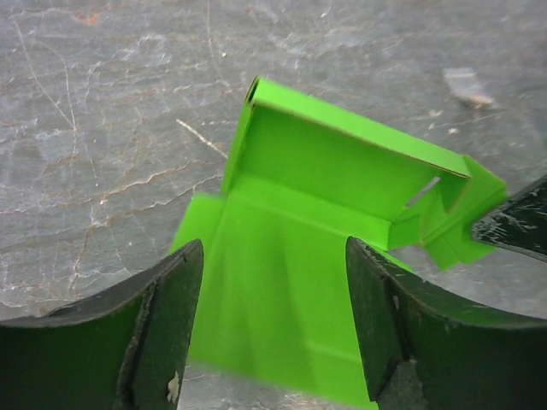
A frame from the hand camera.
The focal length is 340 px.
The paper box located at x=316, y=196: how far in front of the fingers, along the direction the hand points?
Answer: In the gripper's forward direction, the gap from the tips to the paper box located at x=316, y=196 measures 7.1 cm.
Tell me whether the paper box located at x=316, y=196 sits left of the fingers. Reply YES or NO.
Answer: NO
